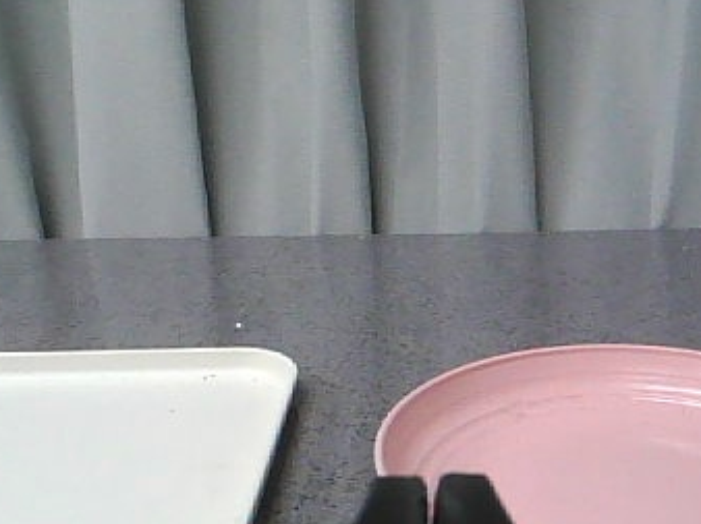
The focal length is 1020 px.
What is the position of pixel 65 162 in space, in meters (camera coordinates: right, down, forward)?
(-0.217, -0.076, 0.816)

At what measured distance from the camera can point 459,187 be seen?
787mm

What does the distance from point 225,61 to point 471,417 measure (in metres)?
0.435

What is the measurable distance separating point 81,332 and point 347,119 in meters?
0.265

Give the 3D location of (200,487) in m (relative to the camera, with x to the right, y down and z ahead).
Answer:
(-0.059, 0.089, 0.409)

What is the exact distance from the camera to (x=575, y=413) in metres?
0.442

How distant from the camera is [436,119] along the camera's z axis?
78.5 cm

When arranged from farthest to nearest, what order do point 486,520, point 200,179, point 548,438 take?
point 200,179
point 548,438
point 486,520

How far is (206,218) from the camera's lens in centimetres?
80.5

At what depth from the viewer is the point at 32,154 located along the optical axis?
0.815 meters

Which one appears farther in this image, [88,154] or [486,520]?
[88,154]

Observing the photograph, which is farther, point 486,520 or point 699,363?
point 699,363

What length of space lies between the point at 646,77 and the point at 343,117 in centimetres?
22.4

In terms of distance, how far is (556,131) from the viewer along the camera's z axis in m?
0.771

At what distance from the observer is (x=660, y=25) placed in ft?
2.404

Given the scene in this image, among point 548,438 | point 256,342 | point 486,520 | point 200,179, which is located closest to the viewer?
point 486,520

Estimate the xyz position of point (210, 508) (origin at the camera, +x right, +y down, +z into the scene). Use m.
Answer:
(-0.053, 0.094, 0.394)

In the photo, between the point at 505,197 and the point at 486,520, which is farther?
the point at 505,197

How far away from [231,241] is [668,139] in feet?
1.106

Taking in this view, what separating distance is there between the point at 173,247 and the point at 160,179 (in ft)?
0.180

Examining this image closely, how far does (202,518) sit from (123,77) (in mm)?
466

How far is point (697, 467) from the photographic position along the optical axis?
39.5cm

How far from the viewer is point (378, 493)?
109mm
